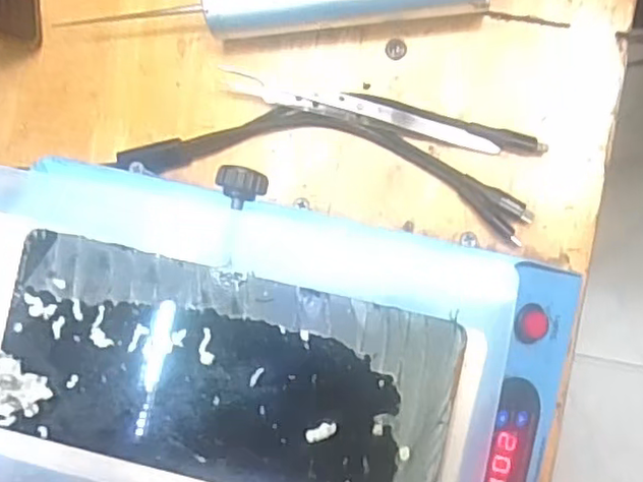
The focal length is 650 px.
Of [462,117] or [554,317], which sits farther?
[462,117]

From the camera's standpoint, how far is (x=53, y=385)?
224 millimetres

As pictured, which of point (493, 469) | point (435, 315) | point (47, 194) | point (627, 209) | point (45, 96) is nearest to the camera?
point (435, 315)

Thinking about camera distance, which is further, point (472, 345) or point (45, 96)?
point (45, 96)

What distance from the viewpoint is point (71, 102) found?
370 mm

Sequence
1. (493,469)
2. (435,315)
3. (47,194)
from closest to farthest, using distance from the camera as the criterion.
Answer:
(435,315) < (47,194) < (493,469)

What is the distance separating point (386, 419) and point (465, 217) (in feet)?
0.52

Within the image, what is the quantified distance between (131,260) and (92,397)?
0.05 m

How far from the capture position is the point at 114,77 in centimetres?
36.7

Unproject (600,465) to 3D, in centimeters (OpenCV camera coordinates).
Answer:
(43.6, 35.1, 99.1)

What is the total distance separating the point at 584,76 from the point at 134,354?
25.8cm

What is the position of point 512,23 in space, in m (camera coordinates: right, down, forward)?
(0.100, -0.114, 0.336)

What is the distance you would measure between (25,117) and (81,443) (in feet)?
0.72

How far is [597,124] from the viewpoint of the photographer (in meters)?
0.33

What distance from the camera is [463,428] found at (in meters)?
0.21

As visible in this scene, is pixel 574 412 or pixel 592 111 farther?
pixel 574 412

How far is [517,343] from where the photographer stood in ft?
0.90

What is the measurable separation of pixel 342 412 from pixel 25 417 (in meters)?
0.11

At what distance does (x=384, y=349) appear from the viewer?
0.21 m

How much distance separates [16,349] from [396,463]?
0.437 ft

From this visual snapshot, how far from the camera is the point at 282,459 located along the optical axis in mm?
213

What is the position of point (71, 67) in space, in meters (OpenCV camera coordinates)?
(-0.138, -0.096, 0.368)

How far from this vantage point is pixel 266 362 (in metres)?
0.21
